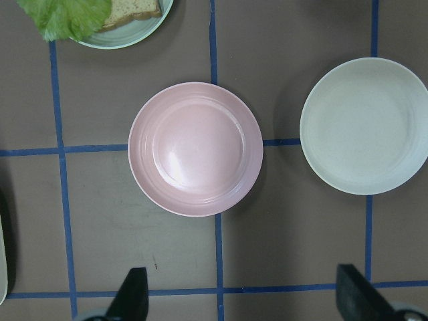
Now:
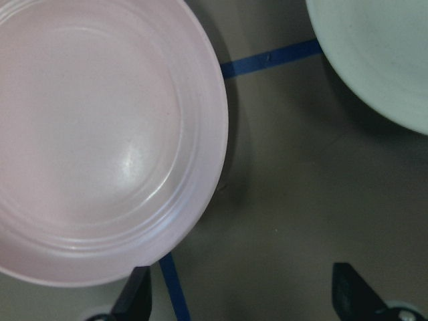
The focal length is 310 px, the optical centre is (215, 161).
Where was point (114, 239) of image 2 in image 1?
[199, 199]
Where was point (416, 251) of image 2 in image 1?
[321, 232]
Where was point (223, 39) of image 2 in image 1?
[265, 130]
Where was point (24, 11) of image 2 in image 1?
[188, 99]
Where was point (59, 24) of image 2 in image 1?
[201, 107]
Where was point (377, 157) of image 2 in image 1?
[314, 190]
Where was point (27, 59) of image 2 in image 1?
[183, 117]
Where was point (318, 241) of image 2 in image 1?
[283, 219]
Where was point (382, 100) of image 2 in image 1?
[318, 170]
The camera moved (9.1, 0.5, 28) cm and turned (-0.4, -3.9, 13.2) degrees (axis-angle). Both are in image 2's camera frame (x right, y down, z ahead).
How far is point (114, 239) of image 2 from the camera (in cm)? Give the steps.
Same point in image 1: (199, 199)
Lens distortion: small
Corrected for the turn = (199, 199) rotated by (0.4, 3.9, -13.2) degrees = (229, 197)
Disparity in x = 229 − 114 = 115 px
Pixels from centre = 229 − 215 = 14 px
Depth = (focal length × move right − pixels from centre × move ahead) / disparity = (310 × 9.1 − 14 × 28) / 115 = (2821 − 392) / 115 = 2429 / 115 = 21.1 cm
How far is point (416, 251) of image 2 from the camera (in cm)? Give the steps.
Same point in image 1: (321, 232)
Lens distortion: small
Corrected for the turn = (321, 232) rotated by (0.4, 3.9, -13.2) degrees = (359, 202)
Disparity in x = 359 − 416 = -57 px
Pixels from centre = 359 − 215 = 144 px
Depth = (focal length × move right − pixels from centre × move ahead) / disparity = (310 × 9.1 − 144 × 28) / (-57) = (2821 − 4032) / (-57) = -1211 / (-57) = 21.2 cm
